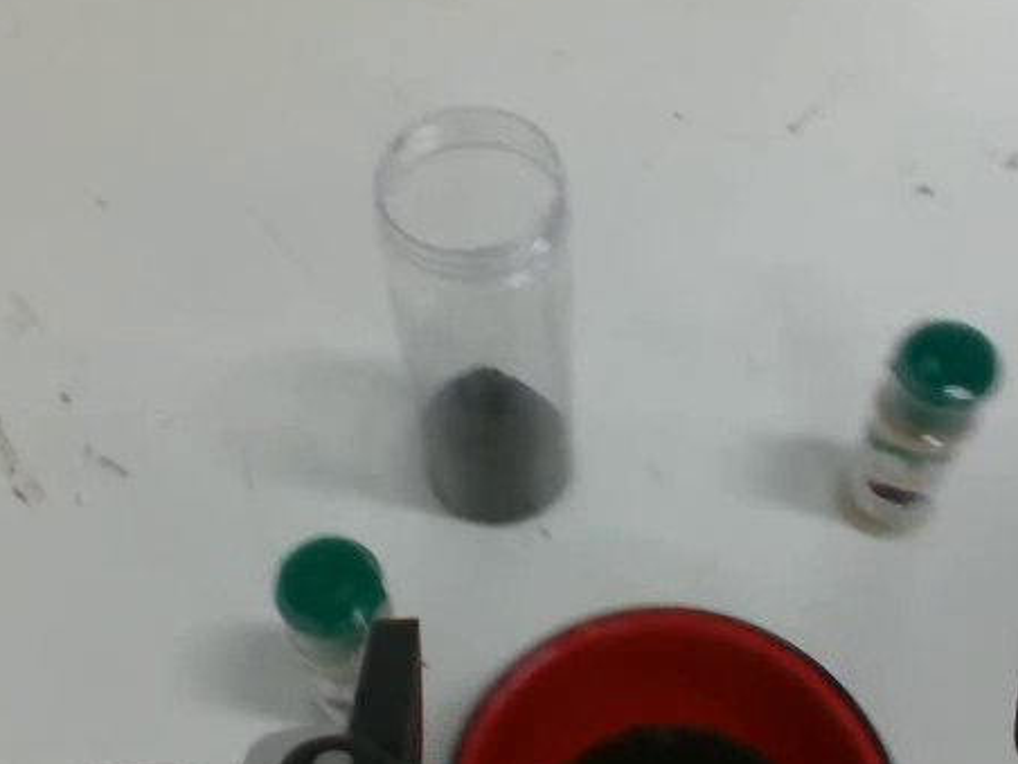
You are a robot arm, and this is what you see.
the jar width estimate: 6 cm
